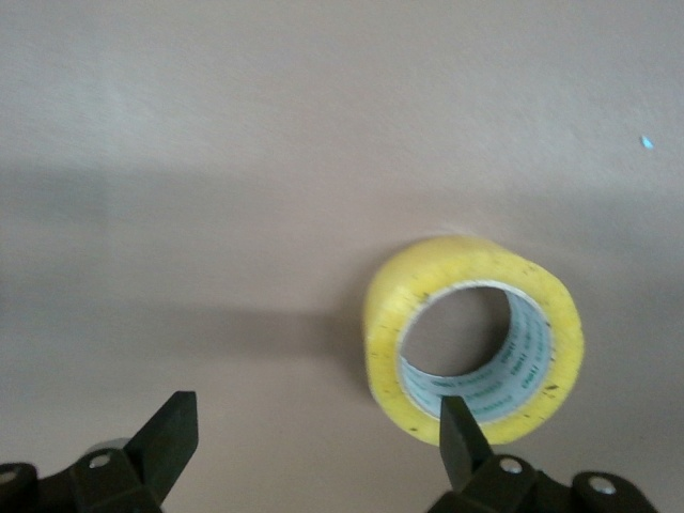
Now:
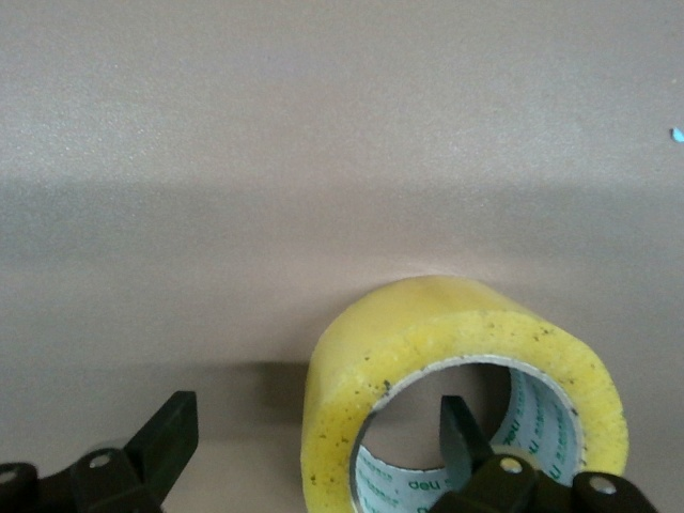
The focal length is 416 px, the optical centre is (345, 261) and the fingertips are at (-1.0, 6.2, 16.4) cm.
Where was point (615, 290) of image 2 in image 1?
[593, 253]
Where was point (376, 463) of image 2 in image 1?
[410, 367]
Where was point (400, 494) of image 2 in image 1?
[426, 385]
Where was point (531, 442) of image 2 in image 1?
[522, 355]
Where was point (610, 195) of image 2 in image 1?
[594, 183]
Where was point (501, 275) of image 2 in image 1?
[509, 237]
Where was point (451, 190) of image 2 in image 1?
[476, 174]
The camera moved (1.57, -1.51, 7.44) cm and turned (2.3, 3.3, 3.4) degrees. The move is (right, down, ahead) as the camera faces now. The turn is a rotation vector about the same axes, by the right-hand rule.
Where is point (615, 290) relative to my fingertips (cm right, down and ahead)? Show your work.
In image 1: (593, 253)
Lens distortion: small
Without the rotation = (593, 253) rotated by (-2.3, -3.3, -3.4) degrees = (561, 256)
Shift in x = 561 − 615 = -54 px
Pixels from centre = 561 − 345 = 216 px
Depth = (focal length × move right − pixels from centre × move ahead) / shift = (416 × 1.57 − 216 × 7.44) / (-54) = (653.12 − 1607.04) / (-54) = -953.92 / (-54) = 17.7 cm
Right of the camera = (x − centre x) × depth / focal length = (615 − 345) × 17.7 / 416 = 11.5 cm
Down from the camera = (y − centre y) × depth / focal length = (290 − 261) × 17.7 / 416 = 1.2 cm
Offset = (right, down, depth) − fingertips = (11.5, 1.2, 17.7) − (-1.0, 6.2, 16.4) = (12.5, -5.0, 1.3) cm
Is that point where the fingertips would close? no
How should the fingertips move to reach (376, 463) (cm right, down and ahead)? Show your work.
In image 1: (410, 367)
Lens distortion: small
Without the rotation = (410, 367) rotated by (-2.3, -3.3, -3.4) degrees = (393, 381)
Shift in y = 381 − 463 = -82 px
Pixels from centre = 381 − 261 = 120 px
Depth = (focal length × move down − pixels from centre × move ahead) / shift = (416 × (-1.51) − 120 × 7.44) / (-82) = (-628.16 − 892.8) / (-82) = -1520.96 / (-82) = 18.5 cm
Right of the camera = (x − centre x) × depth / focal length = (376 − 345) × 18.5 / 416 = 1.4 cm
Down from the camera = (y − centre y) × depth / focal length = (463 − 261) × 18.5 / 416 = 9.0 cm
Offset = (right, down, depth) − fingertips = (1.4, 9.0, 18.5) − (-1.0, 6.2, 16.4) = (2.4, 2.8, 2.1) cm
Is that point where the fingertips would close? no
